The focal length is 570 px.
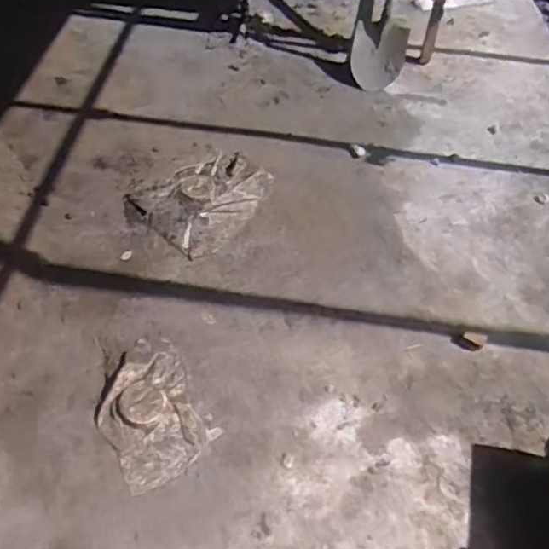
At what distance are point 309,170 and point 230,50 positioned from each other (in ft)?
2.96

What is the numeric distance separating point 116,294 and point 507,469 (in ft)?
3.62

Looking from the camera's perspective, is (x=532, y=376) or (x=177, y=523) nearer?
(x=177, y=523)

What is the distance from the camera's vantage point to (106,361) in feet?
4.86

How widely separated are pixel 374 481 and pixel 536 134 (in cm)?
148.4

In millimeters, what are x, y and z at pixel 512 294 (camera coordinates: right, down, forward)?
(691, 58, 1754)

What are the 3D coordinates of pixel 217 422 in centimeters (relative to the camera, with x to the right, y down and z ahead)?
(-14.2, 36.6, 141.3)

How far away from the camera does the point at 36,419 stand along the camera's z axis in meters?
1.36

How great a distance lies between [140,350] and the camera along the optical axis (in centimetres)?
150.5

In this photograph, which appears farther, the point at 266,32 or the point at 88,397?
the point at 266,32

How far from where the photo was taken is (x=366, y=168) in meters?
2.06

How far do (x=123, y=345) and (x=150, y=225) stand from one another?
0.47 meters

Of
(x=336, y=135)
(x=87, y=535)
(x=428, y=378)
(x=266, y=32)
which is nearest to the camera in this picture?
(x=87, y=535)

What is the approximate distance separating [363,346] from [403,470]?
329mm

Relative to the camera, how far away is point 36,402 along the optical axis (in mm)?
1386

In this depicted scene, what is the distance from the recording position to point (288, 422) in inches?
56.70

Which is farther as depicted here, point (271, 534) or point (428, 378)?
point (428, 378)

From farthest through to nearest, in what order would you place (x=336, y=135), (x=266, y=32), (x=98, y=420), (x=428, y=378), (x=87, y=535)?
(x=266, y=32) > (x=336, y=135) > (x=428, y=378) > (x=98, y=420) > (x=87, y=535)

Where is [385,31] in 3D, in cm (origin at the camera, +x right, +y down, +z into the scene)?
(43.6, -96.1, 230.0)

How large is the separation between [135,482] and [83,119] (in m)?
1.46

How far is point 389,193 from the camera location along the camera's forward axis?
1.97m

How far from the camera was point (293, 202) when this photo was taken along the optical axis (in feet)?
6.29

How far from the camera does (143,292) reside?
64.52 inches
